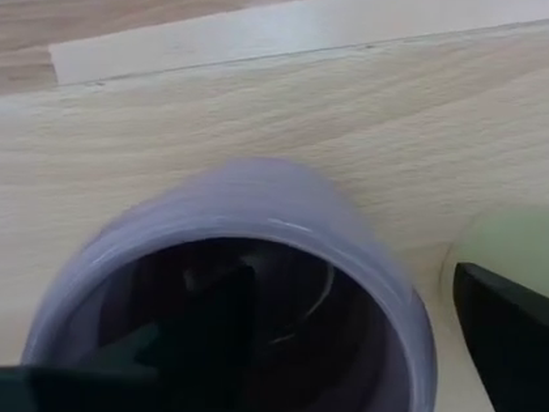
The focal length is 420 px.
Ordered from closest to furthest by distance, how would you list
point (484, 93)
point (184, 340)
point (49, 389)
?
point (49, 389)
point (184, 340)
point (484, 93)

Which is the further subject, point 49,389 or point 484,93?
point 484,93

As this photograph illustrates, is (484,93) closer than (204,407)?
No

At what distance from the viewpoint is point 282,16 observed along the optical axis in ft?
1.018

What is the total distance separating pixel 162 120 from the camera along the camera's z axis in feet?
0.586

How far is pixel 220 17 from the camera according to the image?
31.2 cm

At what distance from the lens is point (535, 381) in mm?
69

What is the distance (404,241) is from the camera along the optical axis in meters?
0.184

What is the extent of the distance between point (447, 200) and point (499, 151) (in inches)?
1.24

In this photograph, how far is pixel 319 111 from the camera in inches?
6.95

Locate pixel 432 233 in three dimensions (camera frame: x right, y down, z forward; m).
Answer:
(0.070, 0.012, 0.183)

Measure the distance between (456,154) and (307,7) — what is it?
18.8 cm

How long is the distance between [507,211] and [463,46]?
75 mm

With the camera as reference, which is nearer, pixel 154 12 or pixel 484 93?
pixel 484 93

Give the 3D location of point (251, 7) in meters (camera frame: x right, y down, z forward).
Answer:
(-0.016, -0.144, 0.310)

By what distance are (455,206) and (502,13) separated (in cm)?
21.2

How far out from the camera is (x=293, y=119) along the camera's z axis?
0.582ft

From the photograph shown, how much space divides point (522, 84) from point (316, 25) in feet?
0.579

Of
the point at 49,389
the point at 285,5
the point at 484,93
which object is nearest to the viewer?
the point at 49,389

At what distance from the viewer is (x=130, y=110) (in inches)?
7.02

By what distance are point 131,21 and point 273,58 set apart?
187 millimetres

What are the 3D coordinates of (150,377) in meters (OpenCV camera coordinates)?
(-0.016, 0.022, 0.057)

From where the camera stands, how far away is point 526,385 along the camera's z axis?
72 mm
